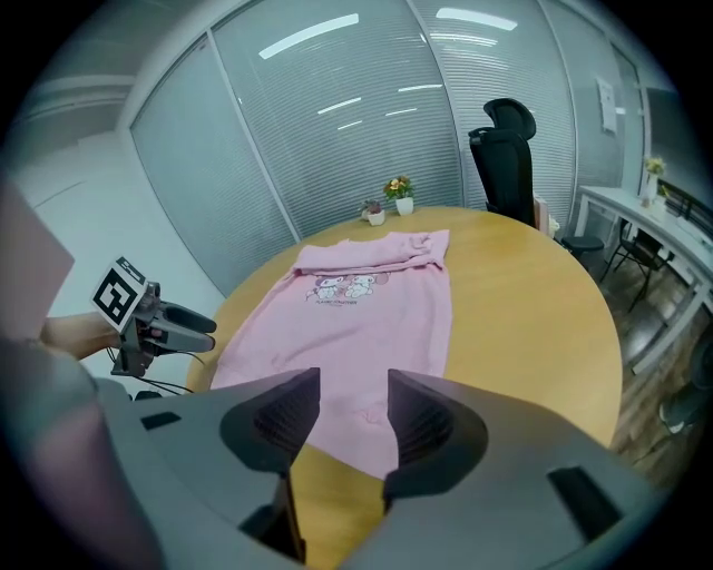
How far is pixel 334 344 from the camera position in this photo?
0.236m

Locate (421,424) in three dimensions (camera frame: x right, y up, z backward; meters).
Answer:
(0.033, -0.066, -0.064)

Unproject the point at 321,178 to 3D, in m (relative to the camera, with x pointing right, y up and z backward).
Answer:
(-0.184, 0.625, -0.859)

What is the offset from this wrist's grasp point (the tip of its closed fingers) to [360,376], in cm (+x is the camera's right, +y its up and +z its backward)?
(1.5, -5.3, -7.8)

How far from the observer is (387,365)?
186mm

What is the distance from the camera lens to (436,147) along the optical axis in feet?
2.294

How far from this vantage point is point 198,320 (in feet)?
0.783

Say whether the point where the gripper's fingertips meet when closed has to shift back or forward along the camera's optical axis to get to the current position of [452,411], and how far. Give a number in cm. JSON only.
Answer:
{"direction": "back", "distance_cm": 5.8}

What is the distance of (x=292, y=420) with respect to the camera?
0.070 meters

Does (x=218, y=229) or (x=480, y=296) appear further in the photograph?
(x=218, y=229)

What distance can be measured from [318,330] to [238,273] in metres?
1.407

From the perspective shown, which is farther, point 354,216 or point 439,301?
point 354,216

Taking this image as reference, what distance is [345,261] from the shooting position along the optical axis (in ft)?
1.320

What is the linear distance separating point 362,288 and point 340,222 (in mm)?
816

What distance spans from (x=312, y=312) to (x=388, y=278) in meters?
0.162

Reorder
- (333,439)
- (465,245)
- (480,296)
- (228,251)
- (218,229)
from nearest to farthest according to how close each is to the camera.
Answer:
1. (333,439)
2. (480,296)
3. (465,245)
4. (218,229)
5. (228,251)

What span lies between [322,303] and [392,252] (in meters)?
0.187

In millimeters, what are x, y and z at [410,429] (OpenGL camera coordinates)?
(31, -76, -72)

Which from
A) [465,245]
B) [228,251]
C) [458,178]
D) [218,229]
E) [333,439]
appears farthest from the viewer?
[228,251]

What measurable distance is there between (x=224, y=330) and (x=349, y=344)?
1.180ft

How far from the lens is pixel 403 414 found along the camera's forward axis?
7.9 cm

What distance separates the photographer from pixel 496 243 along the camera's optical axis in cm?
31.7

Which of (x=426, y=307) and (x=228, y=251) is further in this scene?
(x=228, y=251)

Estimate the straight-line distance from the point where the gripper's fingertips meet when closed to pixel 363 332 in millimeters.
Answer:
135

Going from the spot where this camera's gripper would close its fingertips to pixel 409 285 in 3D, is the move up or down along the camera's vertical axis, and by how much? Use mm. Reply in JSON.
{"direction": "up", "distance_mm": 56}

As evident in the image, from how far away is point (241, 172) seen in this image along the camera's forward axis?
80.6cm

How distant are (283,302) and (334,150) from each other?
86.7 cm
